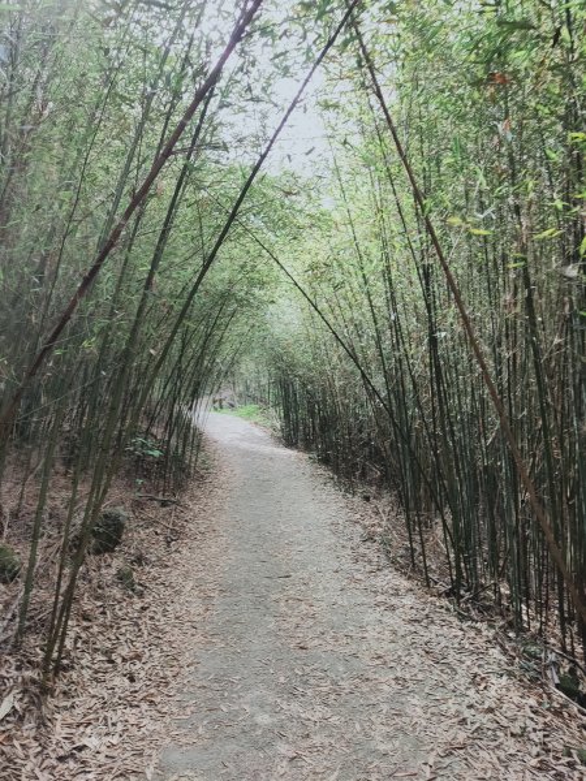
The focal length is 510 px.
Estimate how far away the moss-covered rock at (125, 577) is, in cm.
344.1
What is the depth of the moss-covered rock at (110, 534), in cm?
374.2
